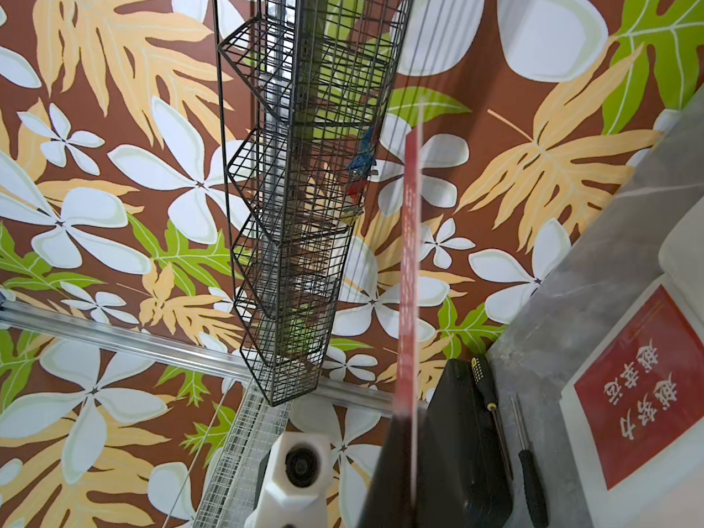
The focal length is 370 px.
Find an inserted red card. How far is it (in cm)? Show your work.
Location: (652, 386)
Endpoints: (604, 349), (676, 439)
Size in pixels = √((676 - 604)² + (439 - 349)²) = 115 px
Physical size ≈ 9.2 cm
Depth = focal length · physical size / size in pixels = 370 · 9.2 / 115 = 29.6 cm
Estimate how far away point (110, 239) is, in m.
0.60
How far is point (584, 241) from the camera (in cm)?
45.7
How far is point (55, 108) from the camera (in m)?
0.45
